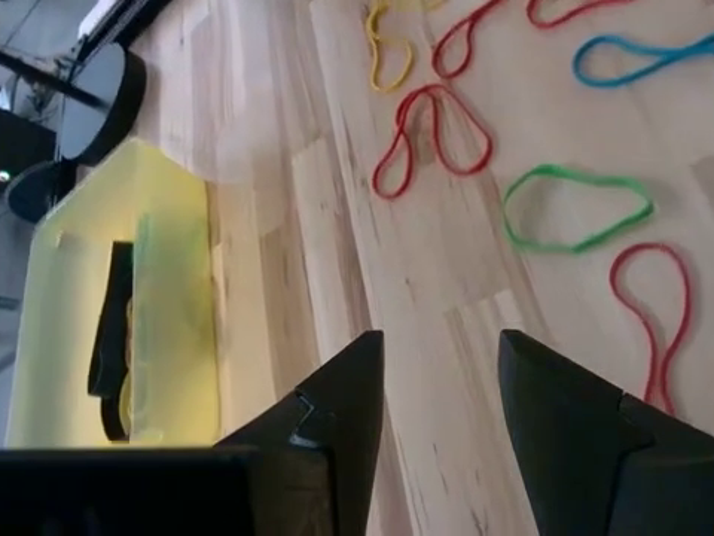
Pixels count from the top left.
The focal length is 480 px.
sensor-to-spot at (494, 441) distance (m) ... 0.210
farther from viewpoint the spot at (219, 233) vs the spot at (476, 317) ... spot at (219, 233)
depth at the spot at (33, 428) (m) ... 0.396
